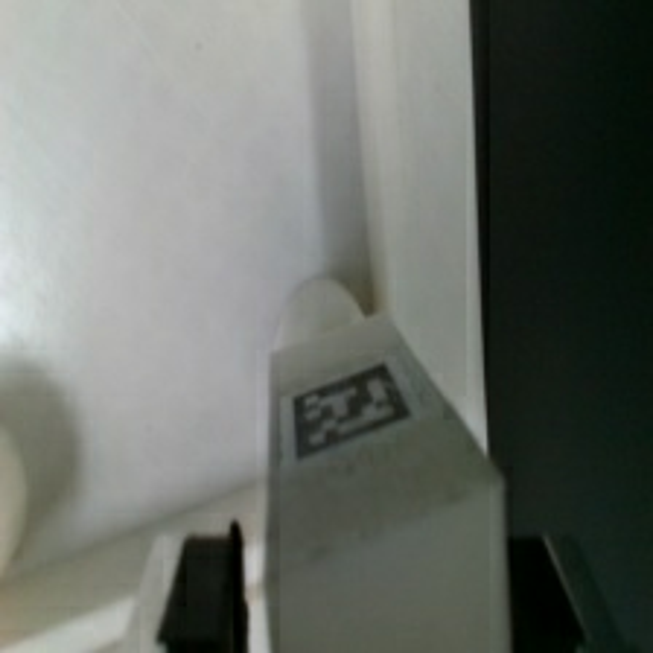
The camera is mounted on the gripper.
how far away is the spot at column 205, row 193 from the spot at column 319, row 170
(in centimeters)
~3.5 centimetres
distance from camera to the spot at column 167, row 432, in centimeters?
~15.0 centimetres
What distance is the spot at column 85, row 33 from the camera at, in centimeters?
~13.1 centimetres
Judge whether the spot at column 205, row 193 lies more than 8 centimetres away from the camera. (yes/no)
Yes
